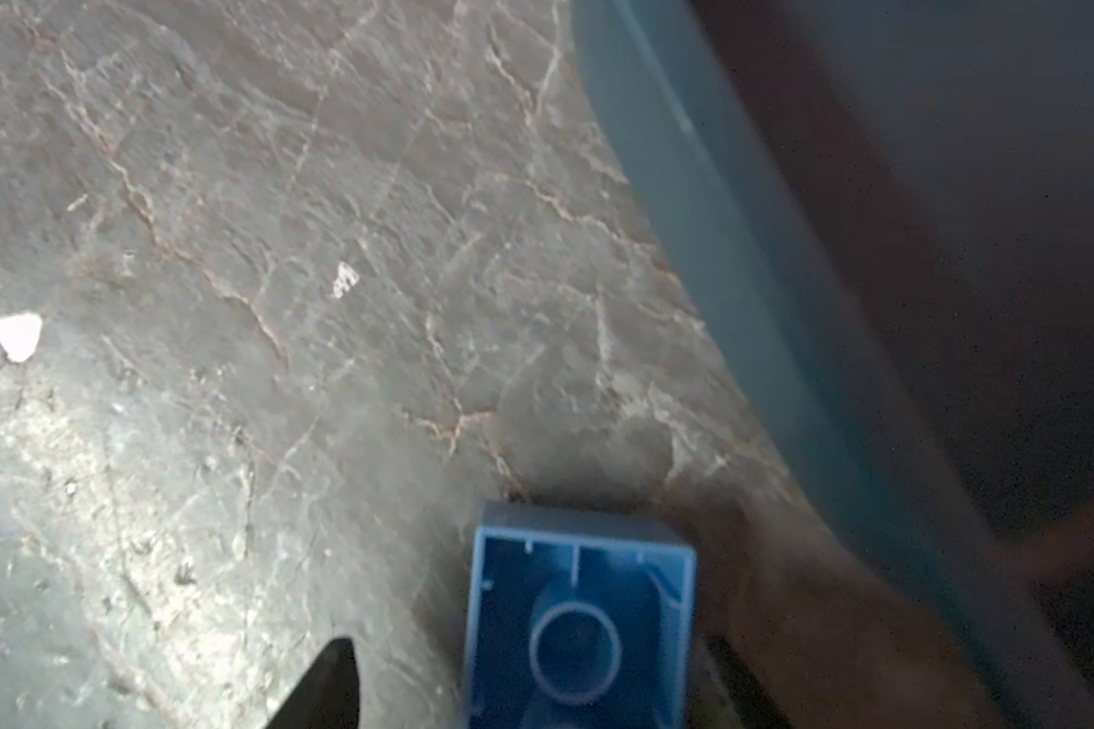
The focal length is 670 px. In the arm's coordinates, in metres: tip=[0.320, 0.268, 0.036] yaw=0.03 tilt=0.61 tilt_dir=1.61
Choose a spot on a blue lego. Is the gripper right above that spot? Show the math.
Blue lego: pixel (582, 585)
Spot straight below the gripper: (507, 672)
Offset right in the image ≈ 0.011 m
Offset up in the image ≈ 0.012 m
Image right, in the arm's axes = (cos(yaw), sin(yaw)) = (cos(0.03), sin(0.03)) = (1.000, 0.030)
Image up, in the arm's axes = (-sin(yaw), cos(yaw)) = (-0.030, 1.000)
Move = offset right × image right + offset up × image up = 0.011 × (1.000, 0.030) + 0.012 × (-0.030, 1.000) = (0.011, 0.012) m
Goal = tip + move = (0.320, 0.268) + (0.011, 0.012) = (0.331, 0.280) m
Distance to move = √(0.011² + 0.012²) = 0.016 m
Lined up (within 0.02 m)? 0.016 < 0.02, so yes
